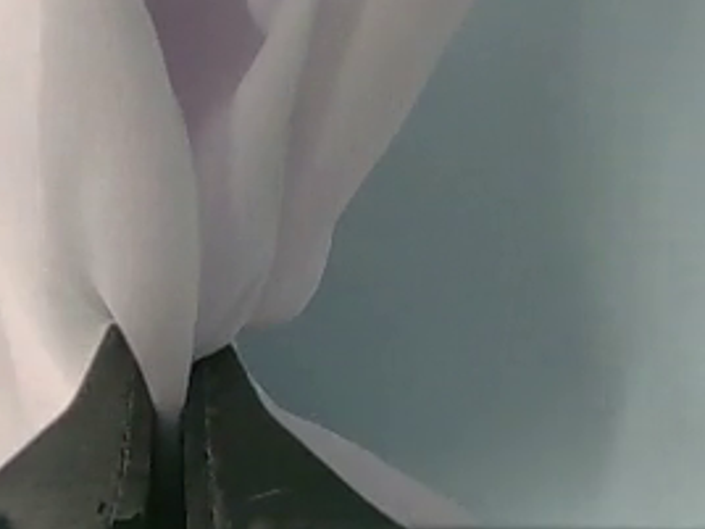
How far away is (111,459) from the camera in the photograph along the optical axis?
96 mm

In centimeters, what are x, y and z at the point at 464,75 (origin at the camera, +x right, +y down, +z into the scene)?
(2.2, -3.8, 21.4)

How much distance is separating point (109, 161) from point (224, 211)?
0.058 feet

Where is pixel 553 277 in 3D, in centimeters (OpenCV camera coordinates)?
(4.0, 0.3, 21.8)

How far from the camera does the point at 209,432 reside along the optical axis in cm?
10.5

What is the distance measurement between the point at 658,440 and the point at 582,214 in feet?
0.158

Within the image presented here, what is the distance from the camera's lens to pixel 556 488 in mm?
227

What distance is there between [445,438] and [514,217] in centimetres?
5.1

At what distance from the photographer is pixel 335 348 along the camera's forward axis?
9.20 inches

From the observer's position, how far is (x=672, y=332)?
0.701 ft

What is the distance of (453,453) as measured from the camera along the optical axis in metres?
0.232

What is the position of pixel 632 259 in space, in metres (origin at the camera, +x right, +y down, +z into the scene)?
(0.054, -0.001, 0.213)

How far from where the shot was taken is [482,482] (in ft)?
0.759

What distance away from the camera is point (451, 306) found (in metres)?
0.225

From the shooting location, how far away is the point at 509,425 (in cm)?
22.7
